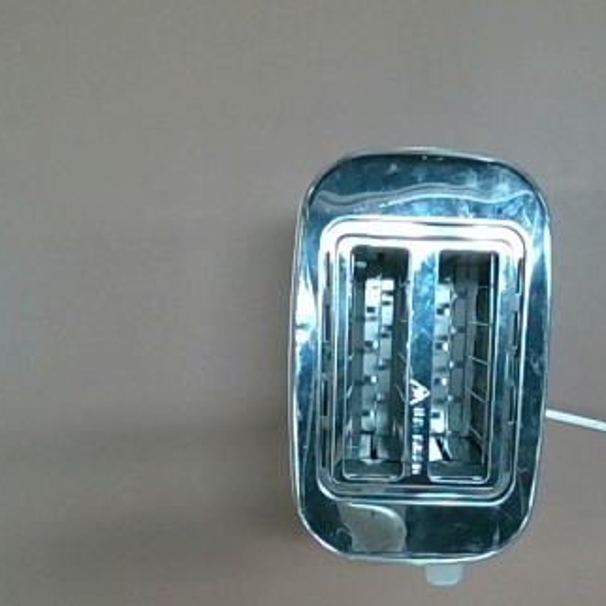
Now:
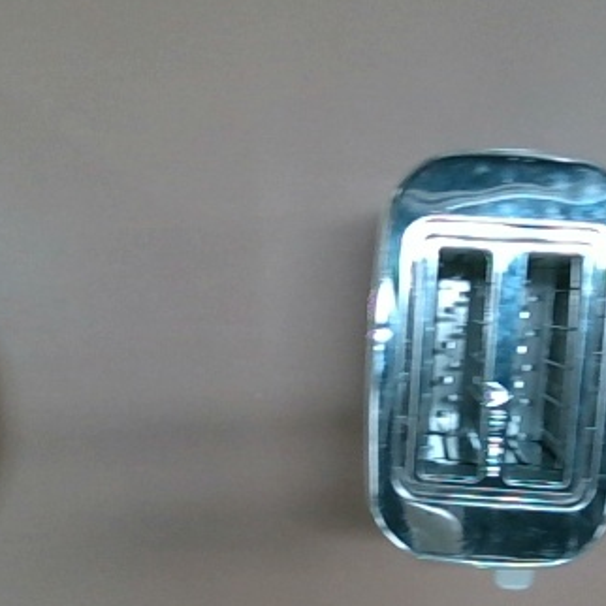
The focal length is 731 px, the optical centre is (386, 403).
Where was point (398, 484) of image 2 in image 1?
[321, 485]
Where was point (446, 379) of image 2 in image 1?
[372, 378]
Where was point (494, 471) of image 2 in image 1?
[416, 468]
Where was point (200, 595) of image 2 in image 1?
[135, 604]
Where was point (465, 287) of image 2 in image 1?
[389, 285]
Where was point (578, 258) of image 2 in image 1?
[494, 255]
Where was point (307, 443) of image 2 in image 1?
[239, 446]
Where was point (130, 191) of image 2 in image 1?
[48, 195]
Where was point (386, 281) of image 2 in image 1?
[304, 282]
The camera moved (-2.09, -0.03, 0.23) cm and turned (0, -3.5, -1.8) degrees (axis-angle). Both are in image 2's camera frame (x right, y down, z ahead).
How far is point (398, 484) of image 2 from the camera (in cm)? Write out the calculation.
Match in image 1: (321, 485)
Lens distortion: small
Corrected for the turn = (321, 485) rotated by (0, 3.5, 1.8) degrees = (363, 483)
Shift in x = 363 − 398 = -35 px
Pixels from centre = 363 − 386 = -23 px
Depth = (focal length × move right − pixels from centre × move ahead) / shift = (731 × (-2.09) − (-23) × 0.23) / (-35) = (-1527.79 − (-5.29)) / (-35) = -1522.5 / (-35) = 43.5 cm
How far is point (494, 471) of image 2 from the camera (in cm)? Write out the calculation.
Match in image 1: (416, 468)
Lens distortion: small
Corrected for the turn = (416, 468) rotated by (0, 3.5, 1.8) degrees = (459, 470)
Shift in x = 459 − 494 = -35 px
Pixels from centre = 459 − 386 = 73 px
Depth = (focal length × move right − pixels from centre × move ahead) / shift = (731 × (-2.09) − 73 × 0.23) / (-35) = (-1527.79 − 16.79) / (-35) = -1544.58 / (-35) = 44.1 cm
